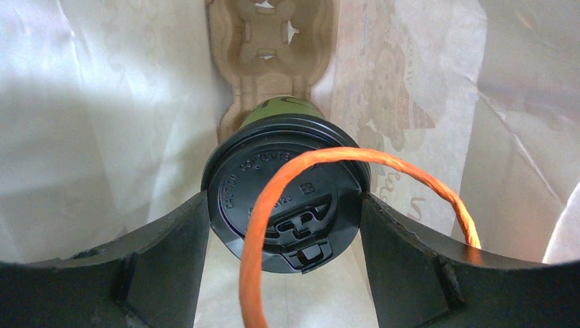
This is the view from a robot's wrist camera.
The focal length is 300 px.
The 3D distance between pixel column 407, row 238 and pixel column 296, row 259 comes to 71 mm.
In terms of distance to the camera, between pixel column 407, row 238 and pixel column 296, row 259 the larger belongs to pixel column 296, row 259.
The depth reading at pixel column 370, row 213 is 124 mm.
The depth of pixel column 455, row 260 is 64 mm.
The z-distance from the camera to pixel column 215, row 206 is 141 mm.
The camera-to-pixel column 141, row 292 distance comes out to 75 mm.
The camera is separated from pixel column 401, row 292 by 92 mm.
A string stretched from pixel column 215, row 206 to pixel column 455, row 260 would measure 105 mm.
